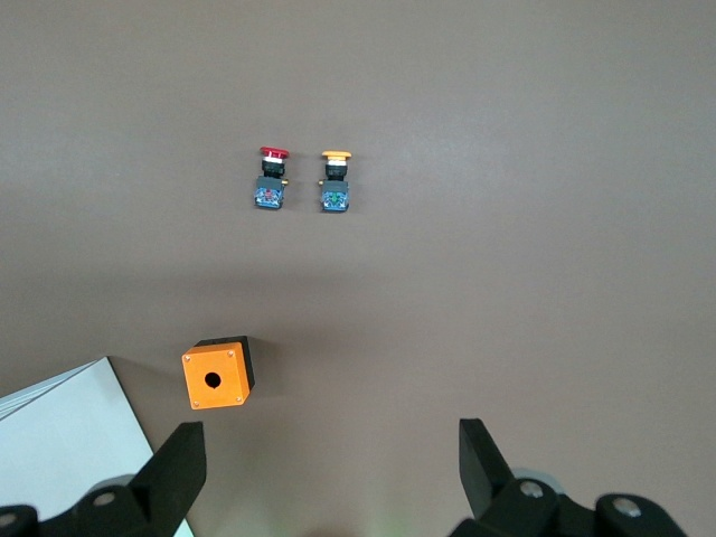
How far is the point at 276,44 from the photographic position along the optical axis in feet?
1.846

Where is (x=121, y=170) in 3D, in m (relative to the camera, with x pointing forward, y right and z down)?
(0.590, -0.329, -0.137)

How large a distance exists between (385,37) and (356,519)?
70.1 centimetres

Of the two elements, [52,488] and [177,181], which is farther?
[177,181]

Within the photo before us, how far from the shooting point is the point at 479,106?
572 mm

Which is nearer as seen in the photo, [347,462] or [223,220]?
[223,220]

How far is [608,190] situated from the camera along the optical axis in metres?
0.587

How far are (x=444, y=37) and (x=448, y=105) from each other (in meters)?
0.086

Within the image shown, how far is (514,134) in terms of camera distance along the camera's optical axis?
57.7cm

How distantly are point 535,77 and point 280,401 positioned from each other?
0.571 metres

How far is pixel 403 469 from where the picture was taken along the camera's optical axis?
2.147 feet

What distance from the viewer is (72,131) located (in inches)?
22.95

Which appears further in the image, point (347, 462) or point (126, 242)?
point (347, 462)

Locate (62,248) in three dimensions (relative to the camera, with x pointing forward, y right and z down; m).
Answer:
(0.608, -0.423, -0.030)

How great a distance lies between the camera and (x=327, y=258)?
606 millimetres

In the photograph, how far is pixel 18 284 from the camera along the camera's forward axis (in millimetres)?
616

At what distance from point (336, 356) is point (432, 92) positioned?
0.387 meters

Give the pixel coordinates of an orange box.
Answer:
[217, 377]
